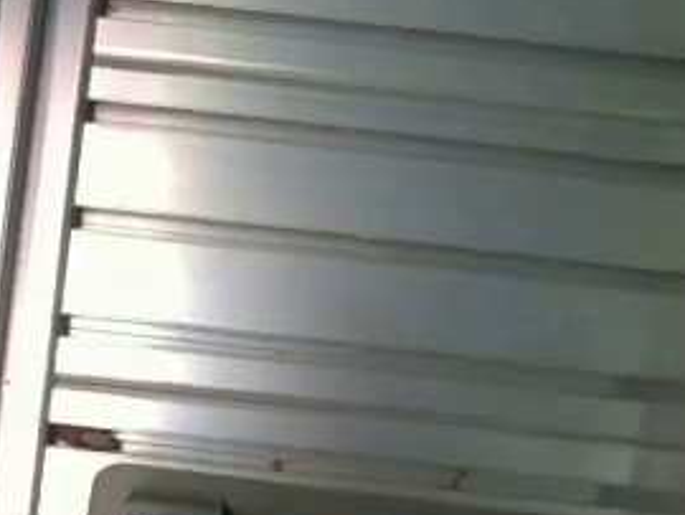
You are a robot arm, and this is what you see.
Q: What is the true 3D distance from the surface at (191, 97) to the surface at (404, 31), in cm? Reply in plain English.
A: Straight-line distance, the surface at (191, 97) to the surface at (404, 31): 8.3 cm.
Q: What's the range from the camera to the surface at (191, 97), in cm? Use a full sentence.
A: From where the picture was taken, the surface at (191, 97) is about 37.6 cm away.
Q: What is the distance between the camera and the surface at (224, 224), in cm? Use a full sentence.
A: Seen from the camera, the surface at (224, 224) lies at a depth of 37.1 cm.
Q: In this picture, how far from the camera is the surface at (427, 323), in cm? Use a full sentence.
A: In camera coordinates, the surface at (427, 323) has a depth of 37.3 cm.
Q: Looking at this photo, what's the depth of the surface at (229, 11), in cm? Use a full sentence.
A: The z-distance from the camera to the surface at (229, 11) is 38.3 cm.
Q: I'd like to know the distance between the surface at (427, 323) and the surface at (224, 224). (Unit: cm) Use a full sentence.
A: The distance from the surface at (427, 323) to the surface at (224, 224) is 8.3 cm.
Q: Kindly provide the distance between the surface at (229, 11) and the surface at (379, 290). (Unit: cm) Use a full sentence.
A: Going straight from the surface at (229, 11) to the surface at (379, 290) covers 11.8 cm.
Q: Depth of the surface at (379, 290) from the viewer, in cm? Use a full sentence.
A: The camera depth at the surface at (379, 290) is 37.3 cm.
